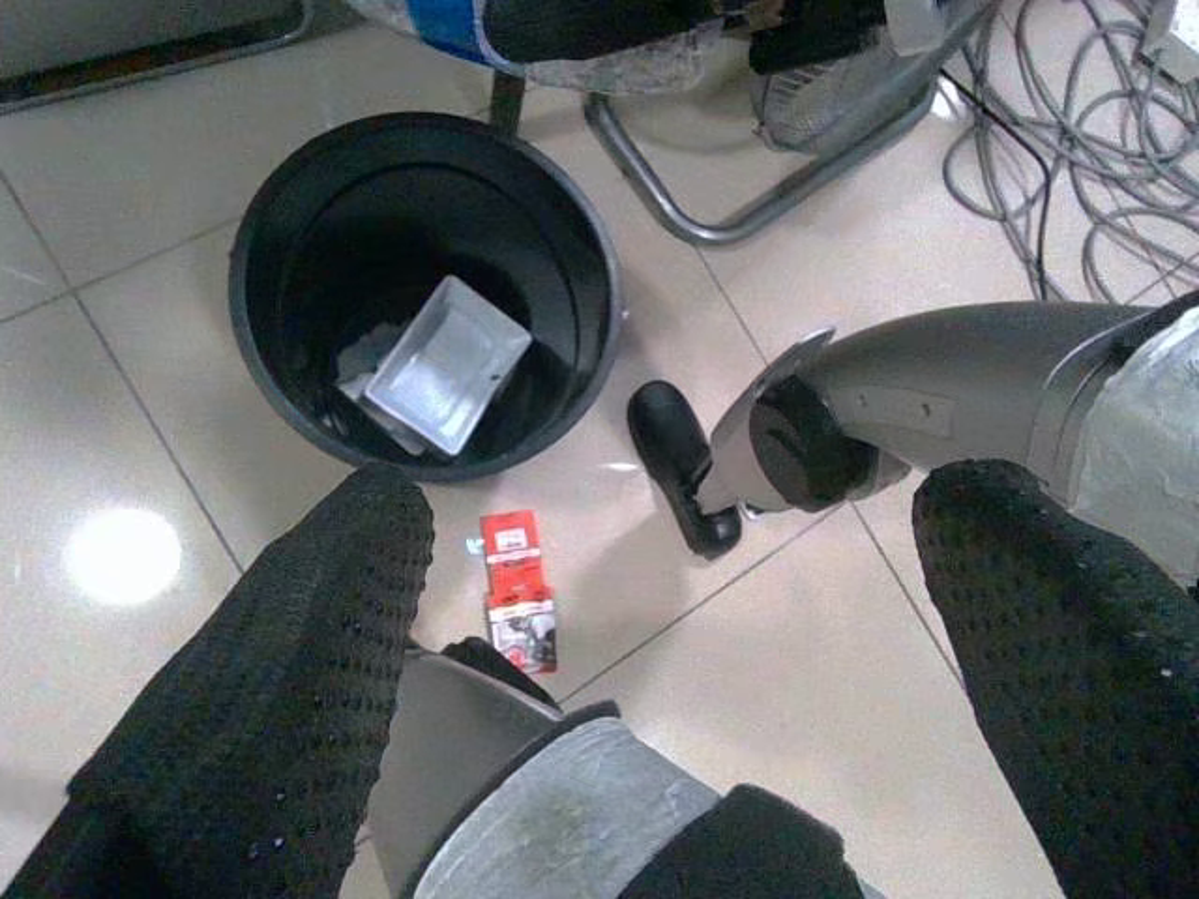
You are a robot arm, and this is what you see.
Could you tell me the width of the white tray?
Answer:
About 9.5 centimetres.
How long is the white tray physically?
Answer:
About 13.7 centimetres.
